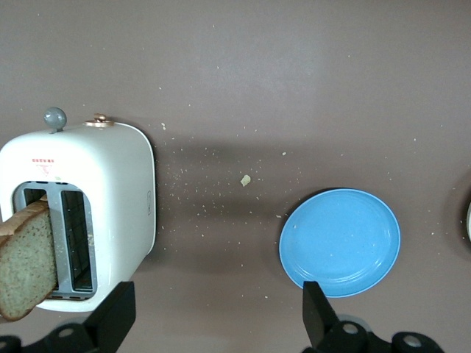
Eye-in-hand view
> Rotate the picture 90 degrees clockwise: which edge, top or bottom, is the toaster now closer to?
top
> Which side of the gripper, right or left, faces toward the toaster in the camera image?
left
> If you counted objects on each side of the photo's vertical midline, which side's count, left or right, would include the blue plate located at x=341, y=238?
right
